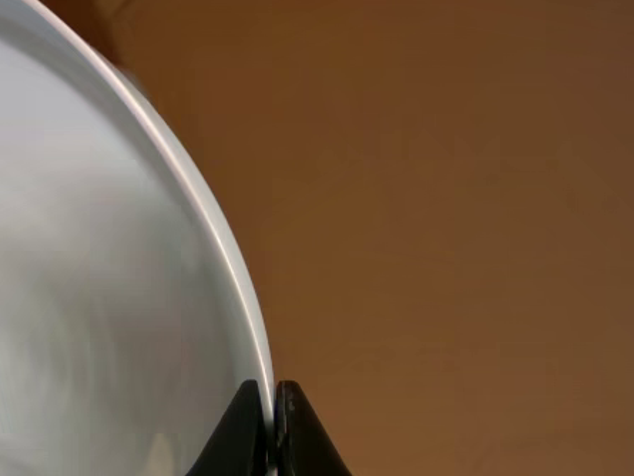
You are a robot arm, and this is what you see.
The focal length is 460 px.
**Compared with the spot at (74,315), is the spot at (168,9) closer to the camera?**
No

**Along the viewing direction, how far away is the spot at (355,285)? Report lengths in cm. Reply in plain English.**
The depth at the spot at (355,285) is 49.3 centimeters.

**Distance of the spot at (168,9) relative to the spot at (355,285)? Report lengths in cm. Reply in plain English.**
Measured point to point, the spot at (355,285) and the spot at (168,9) are 38.8 centimeters apart.

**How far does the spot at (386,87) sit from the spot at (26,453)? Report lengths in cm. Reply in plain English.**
The spot at (26,453) and the spot at (386,87) sit about 41.5 centimeters from each other.

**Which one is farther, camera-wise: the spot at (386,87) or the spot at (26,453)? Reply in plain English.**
Looking at the spot at (386,87) and the spot at (26,453), the one further back is the spot at (386,87).

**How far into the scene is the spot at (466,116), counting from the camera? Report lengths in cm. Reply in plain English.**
In this image, the depth of the spot at (466,116) is roughly 43.5 centimeters.

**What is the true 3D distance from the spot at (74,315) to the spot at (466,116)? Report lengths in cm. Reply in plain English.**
The vector from the spot at (74,315) to the spot at (466,116) has a length of 39.6 centimeters.

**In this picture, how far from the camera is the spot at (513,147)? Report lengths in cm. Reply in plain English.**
The depth at the spot at (513,147) is 42.8 centimeters.

